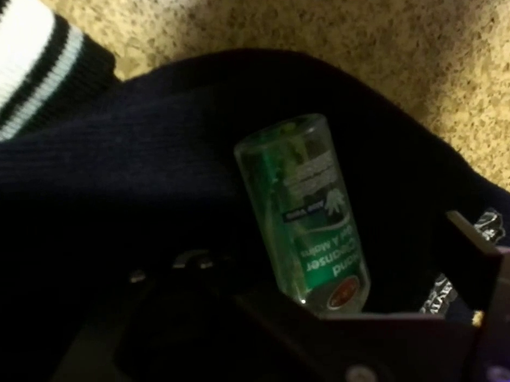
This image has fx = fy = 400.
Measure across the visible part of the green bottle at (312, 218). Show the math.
True size ≈ 3.6 cm
Edge pixels: (261, 233), (350, 208)
Size in pixels = √((350 − 261)² + (233 − 208)²) = 92 px
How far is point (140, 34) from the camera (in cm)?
16.0
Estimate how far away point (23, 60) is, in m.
0.124
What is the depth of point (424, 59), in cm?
20.2
